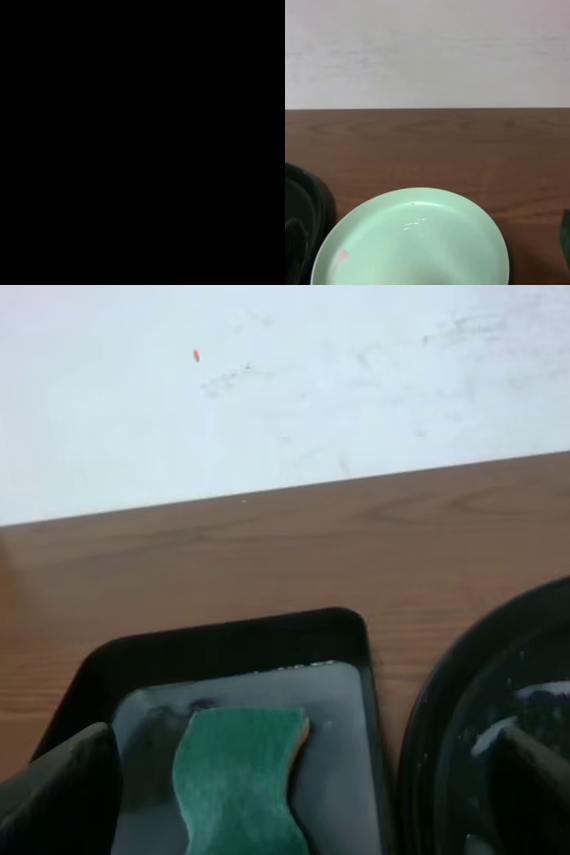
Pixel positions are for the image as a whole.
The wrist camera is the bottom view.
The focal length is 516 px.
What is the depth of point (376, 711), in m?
0.276
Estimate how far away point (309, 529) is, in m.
0.526
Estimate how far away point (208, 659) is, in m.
0.353
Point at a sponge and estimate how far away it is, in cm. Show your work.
Location: (243, 776)
Endpoints: (173, 781), (291, 781)
Apparent size = 291 - 173 = 118 px
True size ≈ 6.0 cm
Depth = focal length * true size / apparent size = 516 * 6.0 / 118 = 26.2 cm
